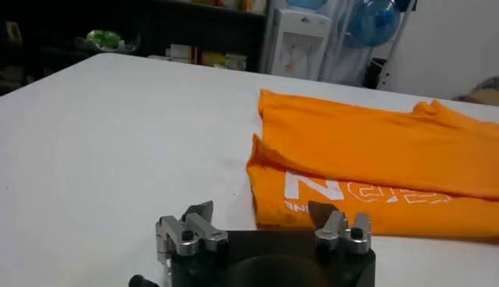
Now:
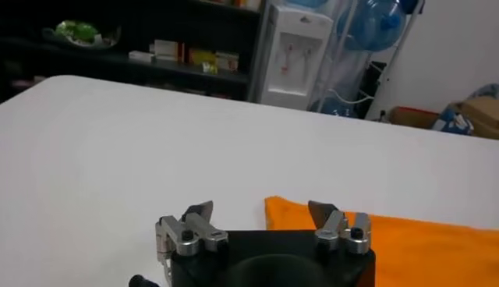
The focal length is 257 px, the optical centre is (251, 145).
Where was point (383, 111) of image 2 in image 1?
hidden
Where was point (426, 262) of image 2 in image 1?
[368, 152]
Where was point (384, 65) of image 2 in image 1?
[384, 61]
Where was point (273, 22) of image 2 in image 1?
[276, 23]
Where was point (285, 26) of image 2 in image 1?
[288, 26]
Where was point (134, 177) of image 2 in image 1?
[165, 104]
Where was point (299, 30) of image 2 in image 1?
[301, 29]
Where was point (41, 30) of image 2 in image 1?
[74, 39]
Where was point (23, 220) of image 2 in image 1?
[100, 118]
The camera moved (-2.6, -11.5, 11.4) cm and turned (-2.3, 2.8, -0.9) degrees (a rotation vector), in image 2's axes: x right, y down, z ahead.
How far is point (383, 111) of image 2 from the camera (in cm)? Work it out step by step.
In image 1: hidden, so can't triangulate
Depth ≈ 182.7 cm
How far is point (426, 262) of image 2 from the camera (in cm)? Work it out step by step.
In image 1: (368, 152)
Lens distortion: small
Without the rotation = (368, 152) rotated by (2.3, -2.8, 0.9) degrees = (353, 143)
Disparity in y = 143 - 262 = -119 px
Pixels from centre = 143 - 145 = -2 px
Depth = (focal length · move down - pixels from centre · move ahead) / disparity = (257 · (-11.5) - (-2) · 11.4) / (-119) = (-2955.5 - (-22.8)) / (-119) = -2932.7 / (-119) = 24.6 cm
